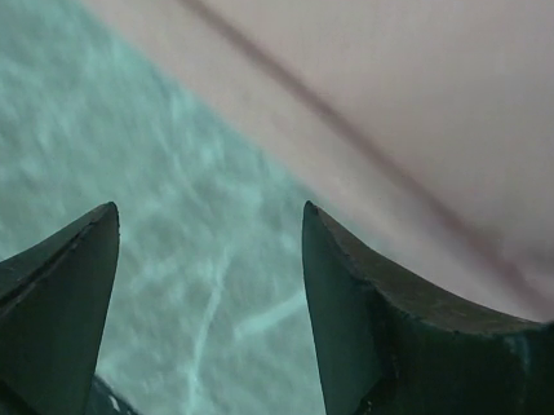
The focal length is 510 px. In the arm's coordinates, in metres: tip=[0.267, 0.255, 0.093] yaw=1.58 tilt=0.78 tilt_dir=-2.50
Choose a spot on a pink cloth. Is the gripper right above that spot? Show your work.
Pink cloth: at (403, 17)
Spot straight below the gripper: (311, 154)
Error right in the picture ≈ 0.034 m
Error up in the picture ≈ 0.057 m
Picture right, in the arm's axes = (cos(yaw), sin(yaw)) = (cos(1.58), sin(1.58)) = (-0.009, 1.000)
Picture up, in the arm's axes = (-sin(yaw), cos(yaw)) = (-1.000, -0.009)
Move = error right × picture right + error up × picture up = 0.034 × (-0.009, 1.000) + 0.057 × (-1.000, -0.009) = (-0.057, 0.033) m
Target = tip + move = (0.267, 0.255) + (-0.057, 0.033) = (0.210, 0.288) m
Length of the move = √((-0.057)² + 0.033²) = 0.066 m
Lined up (within 0.02 m)? 0.066 ≥ 0.02, so no
